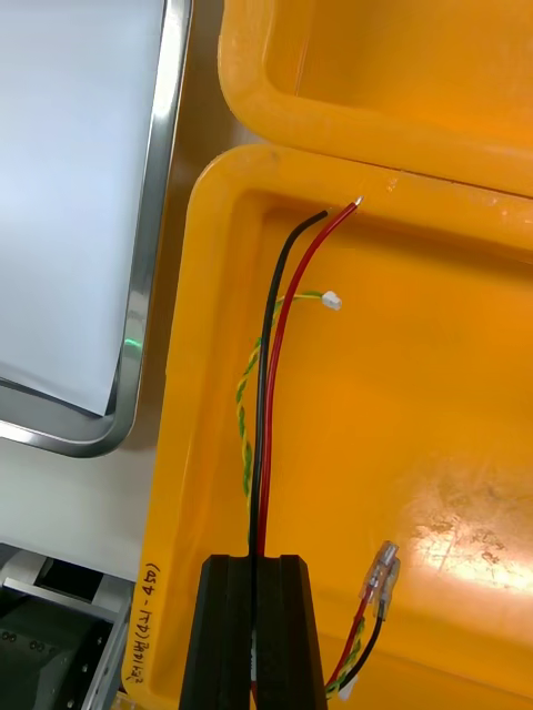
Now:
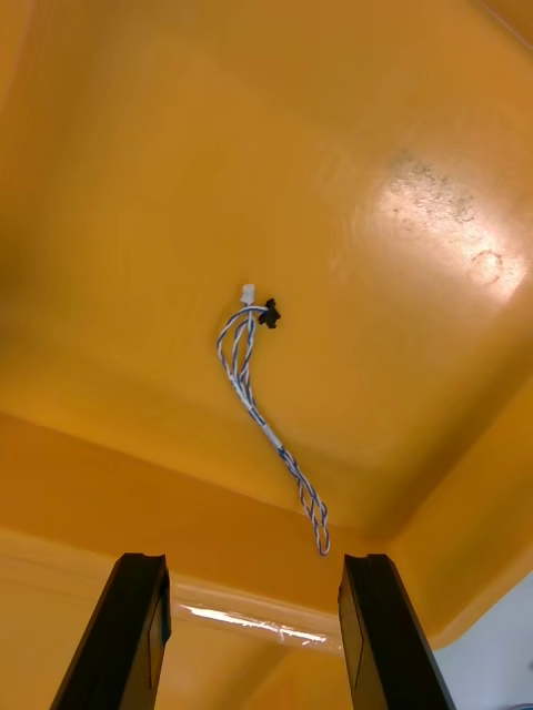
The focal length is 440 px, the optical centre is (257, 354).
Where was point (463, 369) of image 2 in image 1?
out of view
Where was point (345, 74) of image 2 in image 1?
out of view
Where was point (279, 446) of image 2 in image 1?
out of view
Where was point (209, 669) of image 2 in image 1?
out of view
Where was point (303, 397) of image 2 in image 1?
out of view
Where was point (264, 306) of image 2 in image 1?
out of view
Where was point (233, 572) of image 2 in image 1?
out of view
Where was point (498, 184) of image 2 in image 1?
out of view
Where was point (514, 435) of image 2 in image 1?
out of view
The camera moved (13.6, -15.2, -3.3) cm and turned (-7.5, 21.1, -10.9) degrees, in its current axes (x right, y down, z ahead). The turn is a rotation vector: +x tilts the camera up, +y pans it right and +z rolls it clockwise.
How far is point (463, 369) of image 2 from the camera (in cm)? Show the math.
Match in image 1: out of view, so can't triangulate
Depth ≈ 25.0 cm
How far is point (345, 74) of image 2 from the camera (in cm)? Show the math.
Match in image 1: out of view, so can't triangulate
Depth ≈ 18.0 cm
